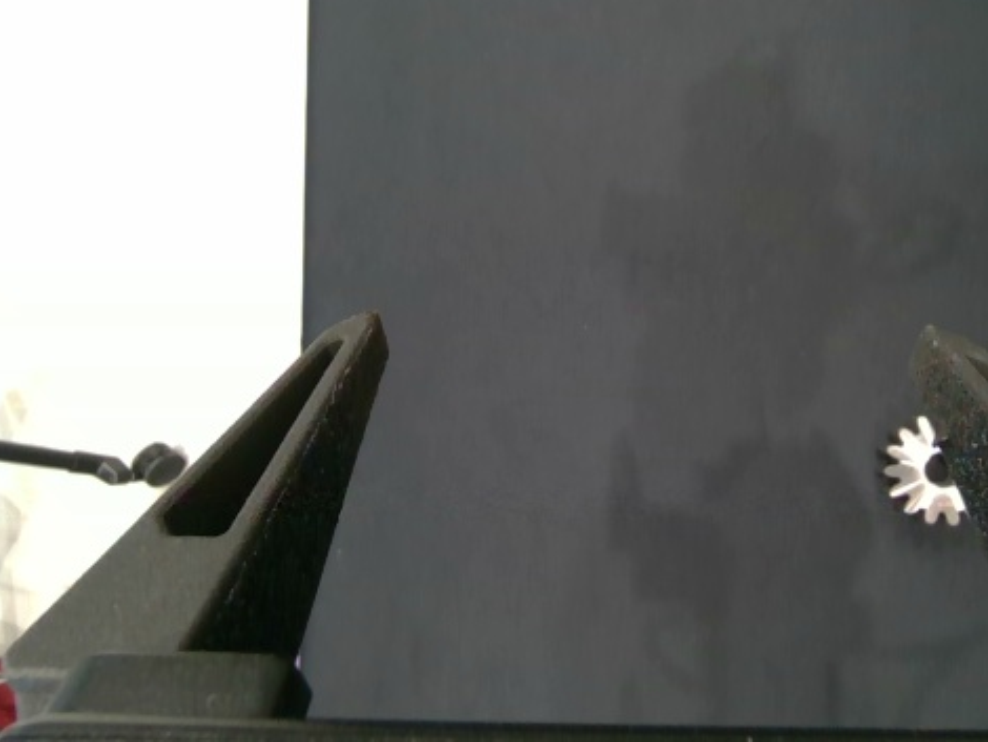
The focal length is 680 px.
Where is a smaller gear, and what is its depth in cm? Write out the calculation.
Pixel: (925, 488)
Edge pixels: (900, 434), (936, 519)
Span in the image = √((936 - 900)² + (519 - 434)²) = 92 px
Physical span ≈ 4.3 cm
Depth = focal length · physical span / span in the image = 680 · 4.3 / 92 = 31.8 cm
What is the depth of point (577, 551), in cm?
38.4
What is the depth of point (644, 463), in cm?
37.9
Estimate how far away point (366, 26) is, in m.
0.448
